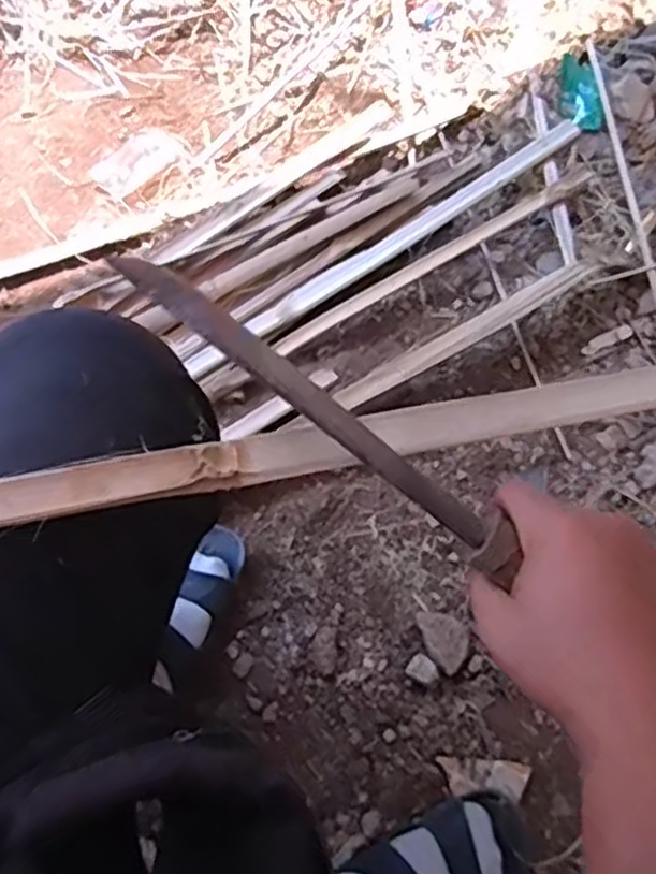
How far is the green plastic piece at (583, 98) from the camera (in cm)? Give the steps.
Edges: (570, 54), (585, 133)
Real size ~ 10.6 cm
Size in the image = sqrt((585 - 570)**2 + (133 - 54)**2) = 80 px
Focal length ~ 770 px
Distance from the camera = focal length * real size / size in the image = 770 * 10.6 / 80 = 102.0 cm
